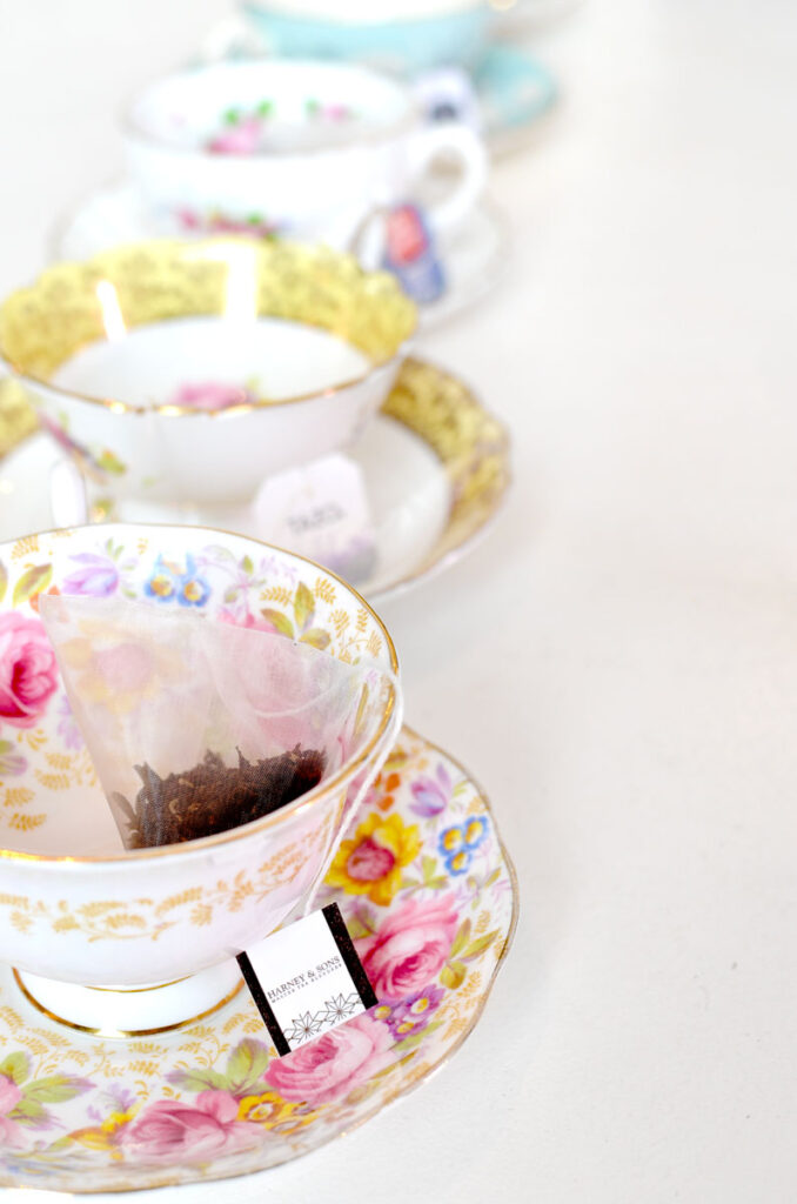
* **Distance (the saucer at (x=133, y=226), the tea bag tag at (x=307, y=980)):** 14.2 inches
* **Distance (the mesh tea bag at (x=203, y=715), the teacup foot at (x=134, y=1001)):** 2.2 inches
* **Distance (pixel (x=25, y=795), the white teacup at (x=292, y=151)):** 12.2 inches
